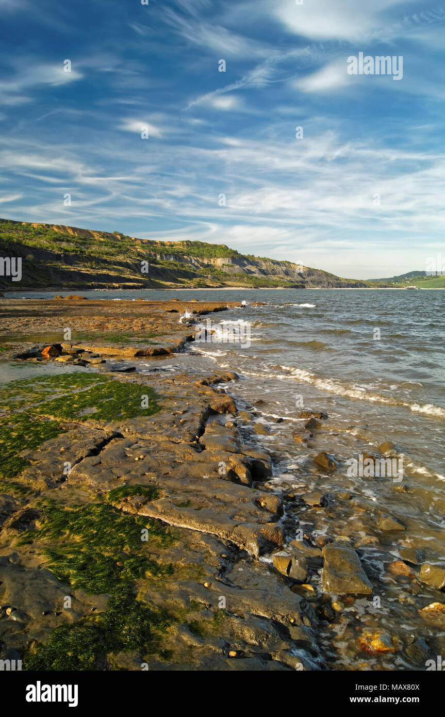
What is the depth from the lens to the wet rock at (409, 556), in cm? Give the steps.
Edge pixels: (398, 553), (423, 559)
True span across the line of sight: about 35.6 cm
Apparent span = sqrt((423 - 398)^2 + (559 - 553)^2) = 26 px
Focal length: about 350 px
Distance from the camera = focal length * true span / apparent span = 350 * 35.6 / 26 = 479.2 cm
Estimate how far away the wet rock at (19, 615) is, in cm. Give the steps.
Edge pixels: (5, 612), (30, 617)
True span across the line of sight: about 22.7 cm
Apparent span = sqrt((30 - 5)^2 + (617 - 612)^2) = 25 px
Distance from the camera = focal length * true span / apparent span = 350 * 22.7 / 25 = 317.8 cm
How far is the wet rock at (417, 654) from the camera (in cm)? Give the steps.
Edge pixels: (406, 646), (425, 665)
True span across the line of sight: about 25.7 cm
Apparent span = sqrt((425 - 406)^2 + (665 - 646)^2) = 27 px
Distance from the camera = focal length * true span / apparent span = 350 * 25.7 / 27 = 333.1 cm
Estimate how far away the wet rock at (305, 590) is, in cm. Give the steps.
Edge pixels: (292, 591), (316, 591)
True span across the line of sight: about 28.3 cm
Apparent span = 316 - 292 = 24 px
Distance from the camera = focal length * true span / apparent span = 350 * 28.3 / 24 = 412.7 cm
